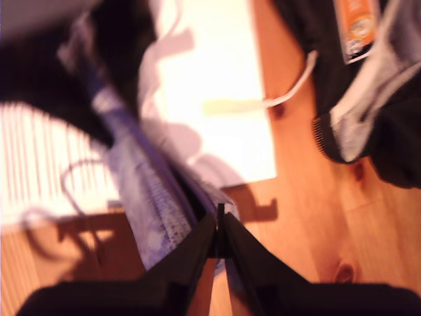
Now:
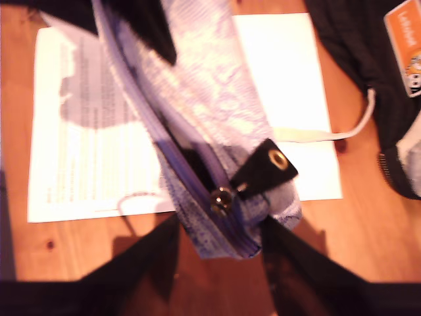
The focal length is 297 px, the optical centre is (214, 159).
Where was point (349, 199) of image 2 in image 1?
[283, 163]
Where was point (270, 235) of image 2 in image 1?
on the gripper
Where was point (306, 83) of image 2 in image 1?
[249, 40]
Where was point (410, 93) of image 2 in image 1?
[347, 60]
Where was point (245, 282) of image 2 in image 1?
hidden
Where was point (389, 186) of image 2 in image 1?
[320, 151]
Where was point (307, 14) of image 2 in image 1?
out of view
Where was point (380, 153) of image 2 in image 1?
[314, 118]
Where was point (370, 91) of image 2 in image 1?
[310, 54]
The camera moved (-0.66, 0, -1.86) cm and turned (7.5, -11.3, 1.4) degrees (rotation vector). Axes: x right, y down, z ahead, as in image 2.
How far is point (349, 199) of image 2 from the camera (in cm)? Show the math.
Same point in image 1: (283, 163)
Lens distortion: small
Without the rotation = (283, 163) rotated by (-7.5, 11.3, -1.4) degrees = (350, 201)
Disparity in y = 201 - 199 = 2 px, too small to triangulate
Depth ≈ 28.8 cm
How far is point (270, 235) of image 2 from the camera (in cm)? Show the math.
Same point in image 1: it moves with the camera, so can't triangulate
Depth ≈ 11.0 cm
